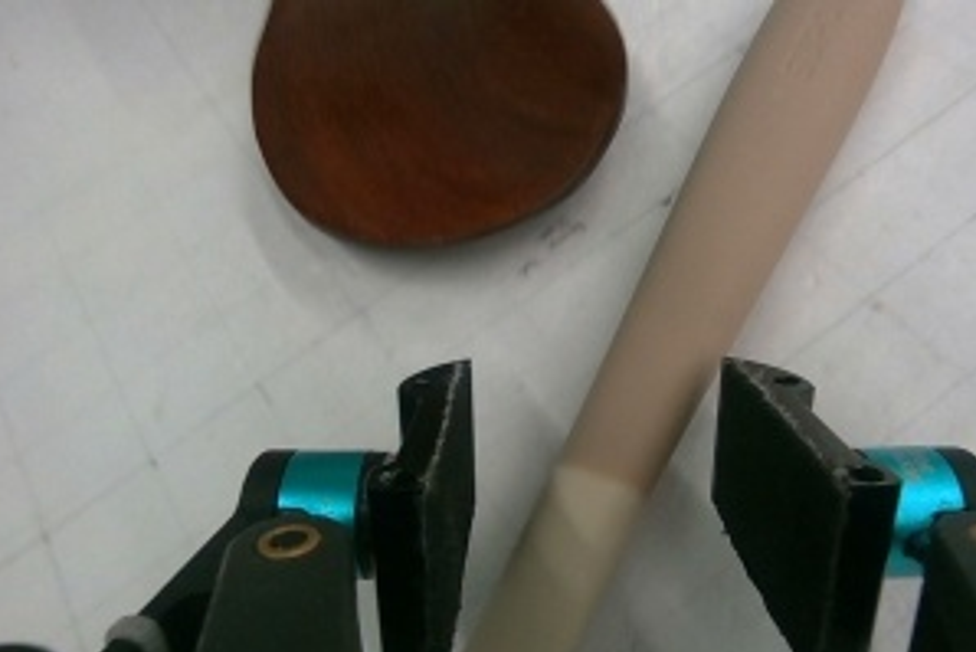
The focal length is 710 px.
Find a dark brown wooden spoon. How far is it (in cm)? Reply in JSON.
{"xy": [440, 106], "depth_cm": 14.6}
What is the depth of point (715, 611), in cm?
10.5
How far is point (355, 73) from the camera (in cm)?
15.1
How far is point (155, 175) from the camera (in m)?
0.165
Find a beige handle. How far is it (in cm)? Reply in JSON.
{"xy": [800, 83], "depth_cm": 10.6}
